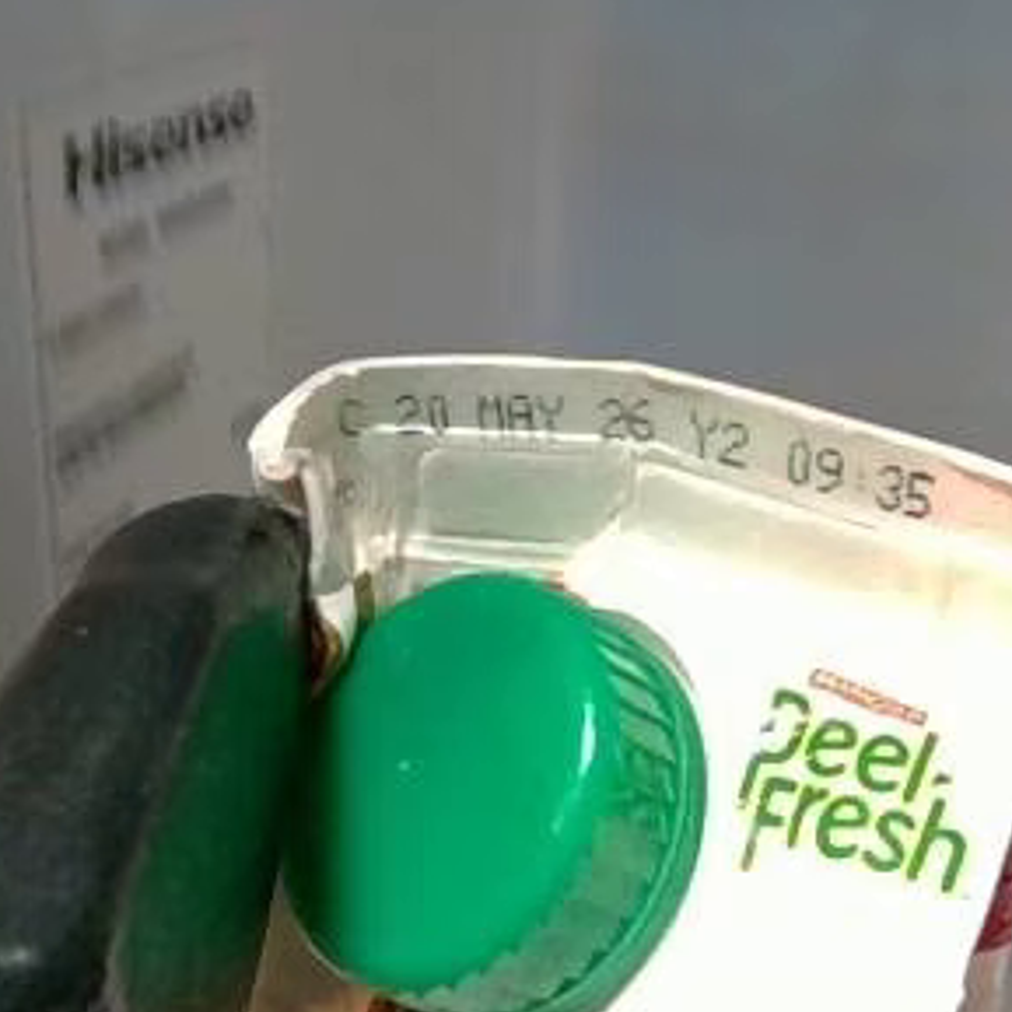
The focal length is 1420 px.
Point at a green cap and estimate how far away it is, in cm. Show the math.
Location: (488, 859)
Endpoints: (420, 1010), (583, 604)
Apparent span = sqrt((583 - 420)**2 + (1010 - 604)**2) = 437 px
Physical span ~ 2.5 cm
Distance from the camera = focal length * physical span / apparent span = 1420 * 2.5 / 437 = 8.1 cm
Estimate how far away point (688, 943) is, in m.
0.09
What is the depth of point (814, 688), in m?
0.09
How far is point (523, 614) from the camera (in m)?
0.09
